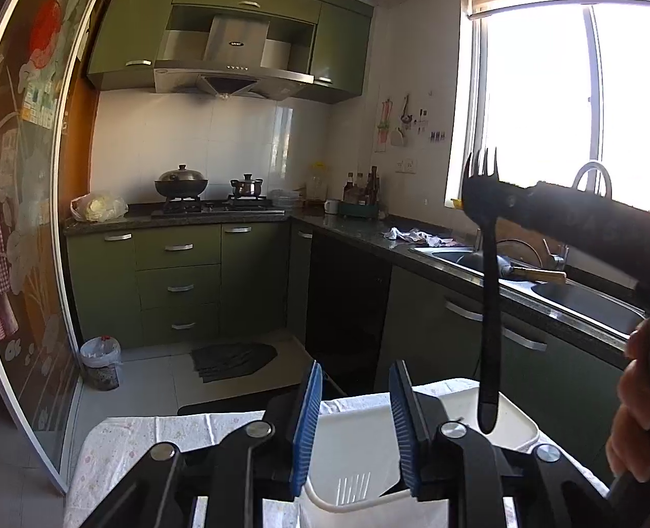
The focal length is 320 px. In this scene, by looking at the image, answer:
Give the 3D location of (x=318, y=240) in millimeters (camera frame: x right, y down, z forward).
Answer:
(-33, -110, 1500)

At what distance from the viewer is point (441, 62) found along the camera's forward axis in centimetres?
141.2

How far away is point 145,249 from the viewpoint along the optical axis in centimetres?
145.0

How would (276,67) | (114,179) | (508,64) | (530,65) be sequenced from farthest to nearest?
(276,67), (114,179), (508,64), (530,65)

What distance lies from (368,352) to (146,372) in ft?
4.04

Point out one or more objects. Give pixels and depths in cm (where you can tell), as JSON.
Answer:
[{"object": "glass sliding door", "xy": [13, 245]}, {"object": "black plastic fork", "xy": [489, 317]}, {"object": "white bin", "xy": [506, 419]}, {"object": "double sink", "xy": [578, 301], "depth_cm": 78.7}, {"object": "floral cloth", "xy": [116, 450], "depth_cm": 25.8}]

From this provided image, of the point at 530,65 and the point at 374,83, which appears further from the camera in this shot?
the point at 374,83

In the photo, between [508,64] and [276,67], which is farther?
[276,67]

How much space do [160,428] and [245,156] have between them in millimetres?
2067

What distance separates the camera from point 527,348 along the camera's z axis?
23.20 inches

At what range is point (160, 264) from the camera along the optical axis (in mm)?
1512

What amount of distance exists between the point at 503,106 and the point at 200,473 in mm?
1724

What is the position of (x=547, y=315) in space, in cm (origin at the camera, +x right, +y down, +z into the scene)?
(47.1, 10.1, 54.5)

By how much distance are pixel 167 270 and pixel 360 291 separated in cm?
103.3

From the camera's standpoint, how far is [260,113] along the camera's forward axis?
2.06m

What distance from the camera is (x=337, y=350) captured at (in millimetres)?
1415

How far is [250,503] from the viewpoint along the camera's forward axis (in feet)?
0.17

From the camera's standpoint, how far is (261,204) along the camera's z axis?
1.92m
